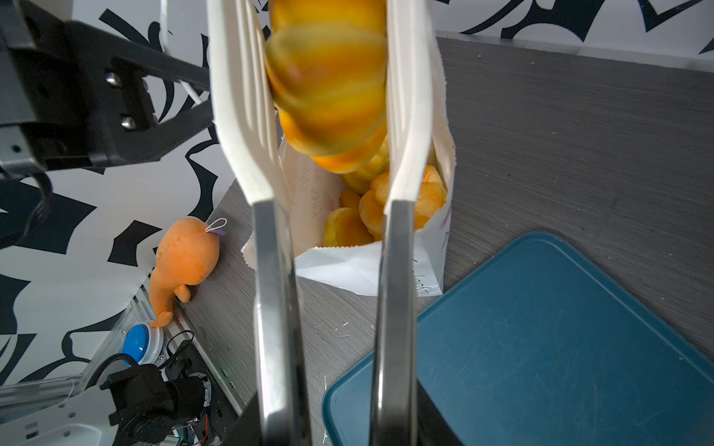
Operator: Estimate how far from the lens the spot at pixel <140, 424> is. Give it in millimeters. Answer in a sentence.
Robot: From the lens, the spot at pixel <140, 424> is about 324 millimeters away.
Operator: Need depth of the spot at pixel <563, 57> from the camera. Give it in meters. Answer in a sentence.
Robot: Seen from the camera, the spot at pixel <563, 57> lies at a depth of 0.373 meters.
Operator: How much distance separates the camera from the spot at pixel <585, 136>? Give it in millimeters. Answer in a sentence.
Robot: From the lens, the spot at pixel <585, 136> is about 332 millimeters away.
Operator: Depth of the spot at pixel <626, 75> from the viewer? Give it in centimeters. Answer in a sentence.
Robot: The spot at pixel <626, 75> appears at a camera distance of 33.5 centimeters.
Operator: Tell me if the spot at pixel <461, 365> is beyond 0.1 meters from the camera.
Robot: yes
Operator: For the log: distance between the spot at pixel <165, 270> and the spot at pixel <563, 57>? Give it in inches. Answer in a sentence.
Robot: The distance separating the spot at pixel <165, 270> and the spot at pixel <563, 57> is roughly 28.8 inches.
